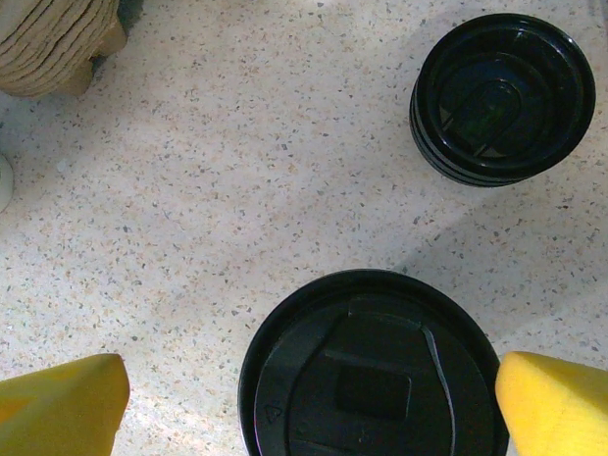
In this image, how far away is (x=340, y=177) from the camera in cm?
24.9

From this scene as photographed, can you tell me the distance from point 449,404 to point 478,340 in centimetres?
2.1

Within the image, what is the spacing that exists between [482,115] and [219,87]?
173 millimetres

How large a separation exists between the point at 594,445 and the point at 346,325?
6.5cm

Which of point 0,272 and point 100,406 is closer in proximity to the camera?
point 100,406

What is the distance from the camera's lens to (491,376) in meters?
0.11

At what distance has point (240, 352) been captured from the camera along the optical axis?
24.2 cm

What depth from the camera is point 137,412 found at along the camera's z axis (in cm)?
24.5

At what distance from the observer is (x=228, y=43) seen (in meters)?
0.27

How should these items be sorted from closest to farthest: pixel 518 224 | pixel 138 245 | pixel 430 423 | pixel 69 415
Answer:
pixel 69 415, pixel 430 423, pixel 518 224, pixel 138 245

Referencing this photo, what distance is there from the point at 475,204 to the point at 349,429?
0.555 feet

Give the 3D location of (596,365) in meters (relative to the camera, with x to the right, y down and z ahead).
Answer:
(0.165, 0.077, 0.213)

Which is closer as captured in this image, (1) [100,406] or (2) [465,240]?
(1) [100,406]

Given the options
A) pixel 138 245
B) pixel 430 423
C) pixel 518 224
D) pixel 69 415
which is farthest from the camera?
pixel 138 245

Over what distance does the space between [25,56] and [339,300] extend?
22.5 cm

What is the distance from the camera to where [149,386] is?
247 millimetres

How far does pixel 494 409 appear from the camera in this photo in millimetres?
109

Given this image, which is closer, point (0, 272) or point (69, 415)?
point (69, 415)

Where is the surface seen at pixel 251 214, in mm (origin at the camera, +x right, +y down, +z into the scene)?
(-35, -9, 254)

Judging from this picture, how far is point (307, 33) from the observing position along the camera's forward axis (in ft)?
0.87

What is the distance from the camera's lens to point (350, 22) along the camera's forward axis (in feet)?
0.86

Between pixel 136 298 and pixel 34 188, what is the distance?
4.61 inches

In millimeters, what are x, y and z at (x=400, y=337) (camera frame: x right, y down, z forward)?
(29, 33, 115)
